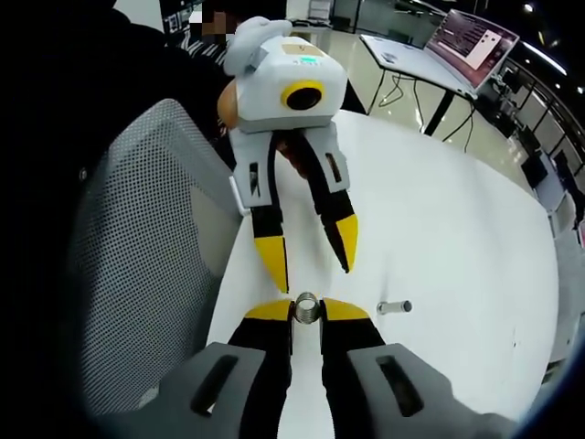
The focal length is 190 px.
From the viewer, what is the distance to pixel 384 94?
1620 mm

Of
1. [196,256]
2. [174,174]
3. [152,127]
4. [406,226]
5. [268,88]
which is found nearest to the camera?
[268,88]

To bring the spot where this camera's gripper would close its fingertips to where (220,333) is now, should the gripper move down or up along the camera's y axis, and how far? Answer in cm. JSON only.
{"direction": "down", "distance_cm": 7.4}

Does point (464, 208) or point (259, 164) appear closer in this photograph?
point (259, 164)

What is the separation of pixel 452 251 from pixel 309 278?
236 millimetres

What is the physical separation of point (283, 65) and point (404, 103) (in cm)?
220.6

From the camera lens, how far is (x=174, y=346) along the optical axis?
0.158 metres

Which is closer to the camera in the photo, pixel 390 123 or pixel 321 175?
pixel 321 175

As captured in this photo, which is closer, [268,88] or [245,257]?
[268,88]

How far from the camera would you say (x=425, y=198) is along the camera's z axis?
0.280 metres

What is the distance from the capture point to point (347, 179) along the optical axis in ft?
0.513

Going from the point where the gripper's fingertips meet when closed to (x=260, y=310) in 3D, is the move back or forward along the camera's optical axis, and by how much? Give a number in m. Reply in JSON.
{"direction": "back", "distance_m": 0.028}

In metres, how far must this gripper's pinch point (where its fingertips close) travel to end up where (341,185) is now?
0.097

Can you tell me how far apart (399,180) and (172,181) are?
32.9 centimetres

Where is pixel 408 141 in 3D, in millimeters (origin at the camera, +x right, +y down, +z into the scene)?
(235, -165, 349)

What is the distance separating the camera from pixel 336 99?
0.110 meters

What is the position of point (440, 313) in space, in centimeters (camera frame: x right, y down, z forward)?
(19.6, 13.4, 19.3)

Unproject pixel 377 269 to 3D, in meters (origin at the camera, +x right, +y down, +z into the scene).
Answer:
(0.098, 0.065, 0.225)

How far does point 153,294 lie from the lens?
14.7 centimetres

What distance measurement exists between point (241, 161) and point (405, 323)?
0.831ft

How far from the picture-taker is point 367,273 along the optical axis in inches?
8.78

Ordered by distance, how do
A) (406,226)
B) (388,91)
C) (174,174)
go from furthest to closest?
(388,91) → (406,226) → (174,174)

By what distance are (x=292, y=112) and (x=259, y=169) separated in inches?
1.89

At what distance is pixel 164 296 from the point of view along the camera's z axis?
162 millimetres

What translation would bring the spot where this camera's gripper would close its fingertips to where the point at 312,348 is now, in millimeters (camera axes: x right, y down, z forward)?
(10, 84, 54)

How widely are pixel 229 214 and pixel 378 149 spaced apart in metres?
0.284

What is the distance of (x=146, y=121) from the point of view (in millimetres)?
118
